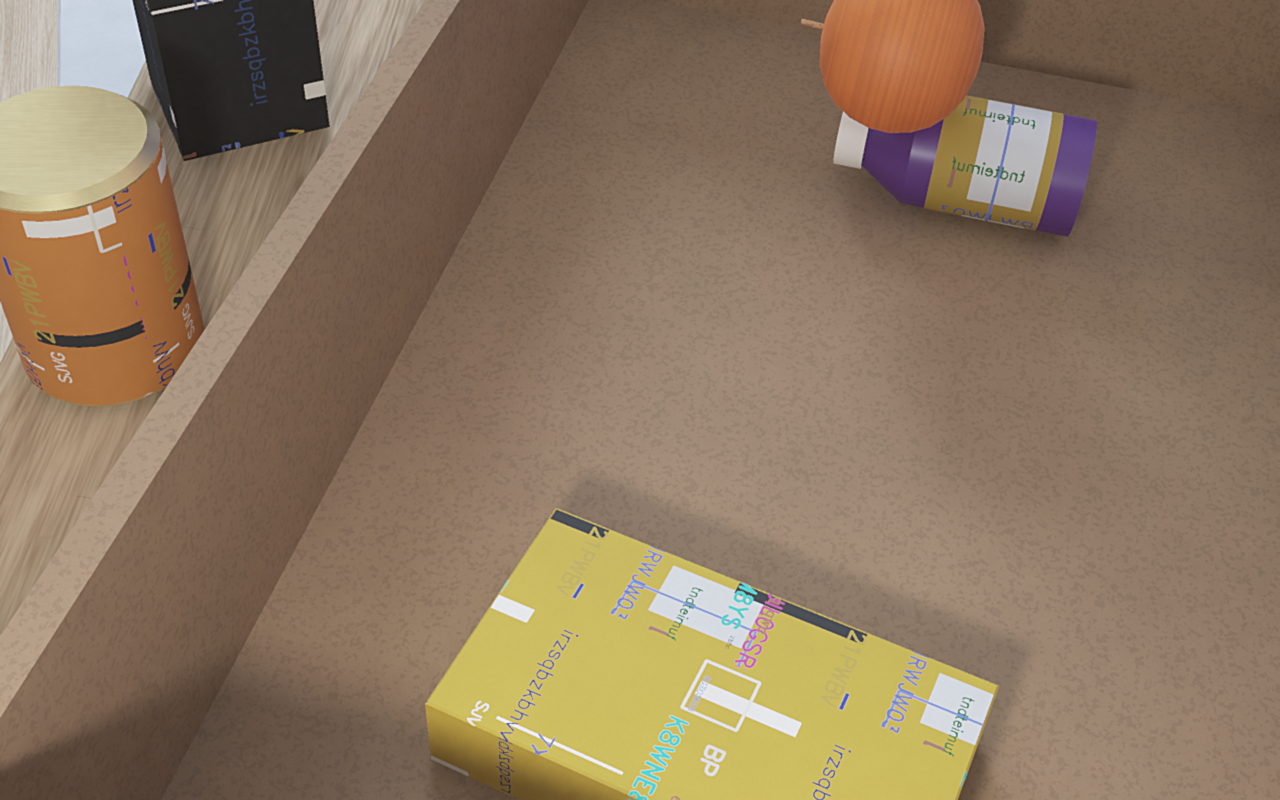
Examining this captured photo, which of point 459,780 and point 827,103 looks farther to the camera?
point 827,103

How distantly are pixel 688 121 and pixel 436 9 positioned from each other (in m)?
0.184

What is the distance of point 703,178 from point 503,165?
96 millimetres

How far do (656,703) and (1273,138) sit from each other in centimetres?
48.2

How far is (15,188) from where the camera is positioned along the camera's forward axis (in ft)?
1.812

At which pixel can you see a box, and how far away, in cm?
(690, 689), 50.4 cm

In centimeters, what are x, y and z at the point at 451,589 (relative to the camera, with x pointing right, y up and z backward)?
(-7.0, -7.0, -57.2)

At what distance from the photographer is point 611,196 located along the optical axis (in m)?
0.730

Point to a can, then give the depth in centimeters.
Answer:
(92,247), 56.8 centimeters

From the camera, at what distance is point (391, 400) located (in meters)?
0.635

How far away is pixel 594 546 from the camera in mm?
543

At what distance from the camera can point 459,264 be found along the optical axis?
0.693m

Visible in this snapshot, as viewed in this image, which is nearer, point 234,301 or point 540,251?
point 234,301

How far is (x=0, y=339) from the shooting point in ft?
6.329

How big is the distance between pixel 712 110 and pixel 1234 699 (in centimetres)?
38.2

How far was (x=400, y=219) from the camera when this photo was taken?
0.616 metres

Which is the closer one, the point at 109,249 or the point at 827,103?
the point at 109,249

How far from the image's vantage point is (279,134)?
0.751m

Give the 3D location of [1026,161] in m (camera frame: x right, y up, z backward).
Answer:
(0.172, 0.106, -0.688)
